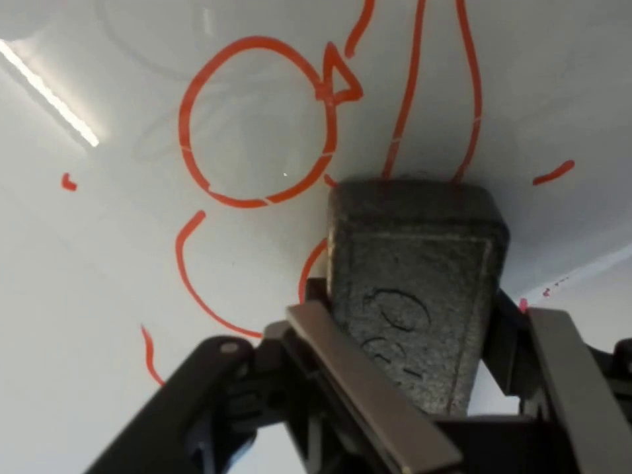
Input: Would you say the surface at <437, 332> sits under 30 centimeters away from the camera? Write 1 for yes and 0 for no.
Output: 1
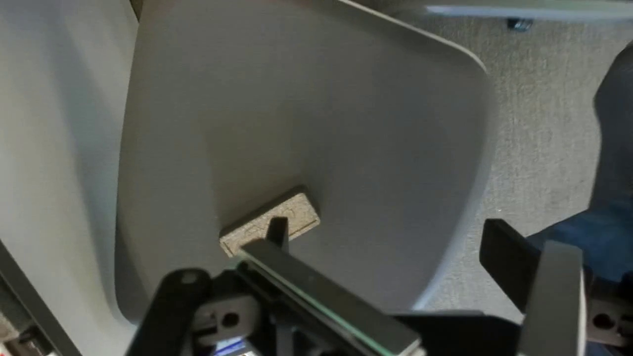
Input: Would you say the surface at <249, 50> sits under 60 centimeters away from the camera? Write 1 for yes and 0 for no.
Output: 1
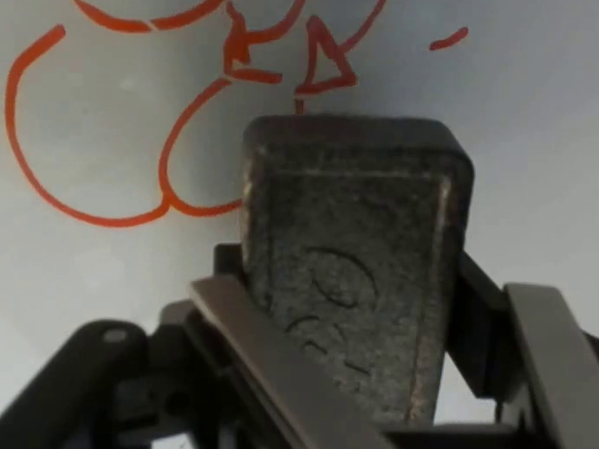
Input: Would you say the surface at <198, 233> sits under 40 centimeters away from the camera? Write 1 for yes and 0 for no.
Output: 1
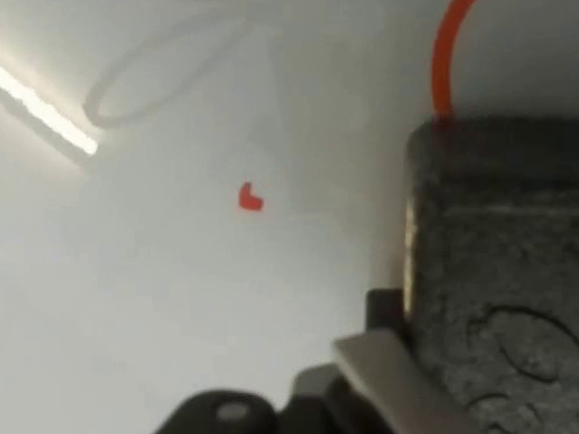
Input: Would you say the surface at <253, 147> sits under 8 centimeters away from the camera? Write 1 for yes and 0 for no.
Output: 0
